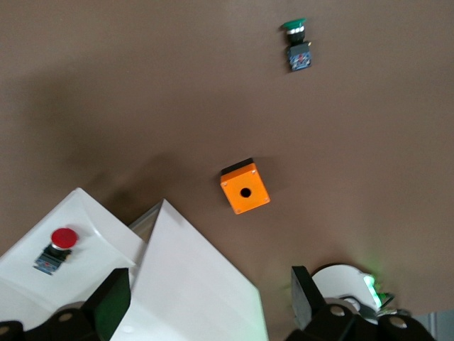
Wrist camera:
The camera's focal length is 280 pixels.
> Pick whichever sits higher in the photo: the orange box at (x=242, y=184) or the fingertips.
The orange box at (x=242, y=184)
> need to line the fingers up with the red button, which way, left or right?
Left
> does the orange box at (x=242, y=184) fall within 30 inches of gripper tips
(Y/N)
Y
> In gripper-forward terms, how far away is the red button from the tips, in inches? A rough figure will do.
About 10 inches
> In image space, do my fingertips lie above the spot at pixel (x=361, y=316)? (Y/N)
Y
